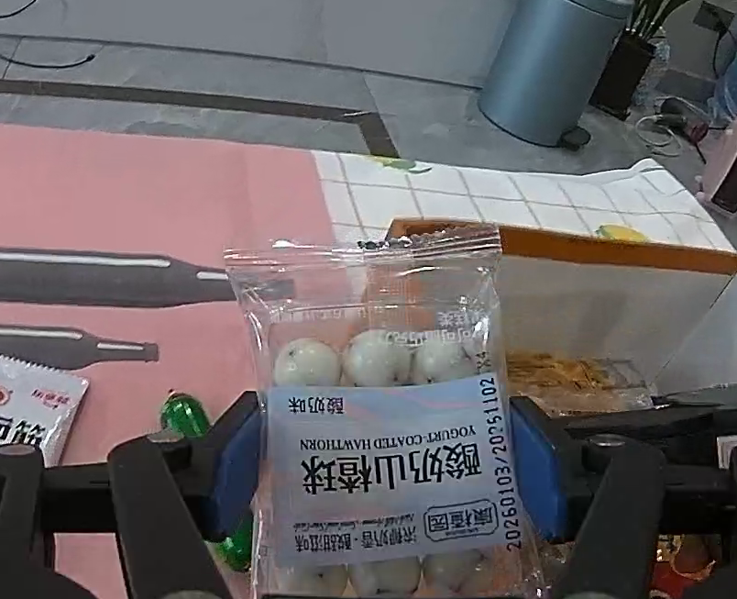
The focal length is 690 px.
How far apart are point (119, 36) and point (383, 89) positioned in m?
0.597

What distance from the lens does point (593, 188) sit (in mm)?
568

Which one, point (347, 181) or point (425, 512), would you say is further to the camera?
point (347, 181)

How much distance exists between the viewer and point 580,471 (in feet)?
0.334

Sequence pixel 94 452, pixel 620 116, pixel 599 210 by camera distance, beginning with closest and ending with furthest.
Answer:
pixel 94 452 → pixel 599 210 → pixel 620 116

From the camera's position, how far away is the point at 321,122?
1300 millimetres

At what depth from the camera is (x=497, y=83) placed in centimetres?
146.4

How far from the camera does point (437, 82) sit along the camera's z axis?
5.128 feet

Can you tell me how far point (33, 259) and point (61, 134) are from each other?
126 mm

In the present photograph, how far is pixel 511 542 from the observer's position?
0.127 metres

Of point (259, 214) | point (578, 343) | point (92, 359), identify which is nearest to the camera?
point (92, 359)

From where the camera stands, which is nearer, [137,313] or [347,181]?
[137,313]

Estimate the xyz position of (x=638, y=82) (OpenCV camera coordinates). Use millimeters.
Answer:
(737, -586, 1697)

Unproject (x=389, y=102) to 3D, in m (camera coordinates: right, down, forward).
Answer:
(0.043, -0.424, 1.435)

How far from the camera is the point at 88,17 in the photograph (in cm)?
125.3

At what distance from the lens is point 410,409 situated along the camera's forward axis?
133mm

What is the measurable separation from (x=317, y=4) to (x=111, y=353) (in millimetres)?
1233

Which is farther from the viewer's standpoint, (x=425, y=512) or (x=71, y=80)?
(x=71, y=80)

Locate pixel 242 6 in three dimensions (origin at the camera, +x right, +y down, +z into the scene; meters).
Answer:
(-0.270, -0.609, 1.326)

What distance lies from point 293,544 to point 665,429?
111 millimetres

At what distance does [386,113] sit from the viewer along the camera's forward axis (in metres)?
1.398

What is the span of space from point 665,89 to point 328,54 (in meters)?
1.250

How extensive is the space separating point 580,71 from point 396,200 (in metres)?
1.090
